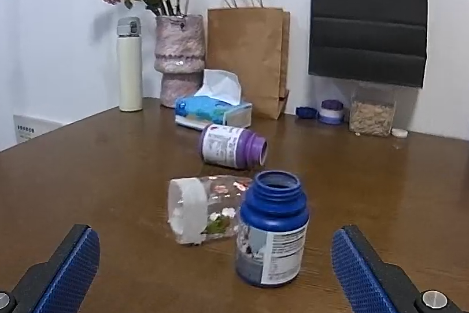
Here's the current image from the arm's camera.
**Question:** Moving straight from the camera at a steady speed, which of the blue bottle located at (273, 230) or the purple bottle located at (234, 144) would be reached sooner?
[A] the blue bottle
[B] the purple bottle
**Answer:** [A]

**Question:** If something moved straight from the lens to each object at the same pace, which trip, to the blue bottle located at (273, 230) or the purple bottle located at (234, 144), would be slower?
[A] the blue bottle
[B] the purple bottle
**Answer:** [B]

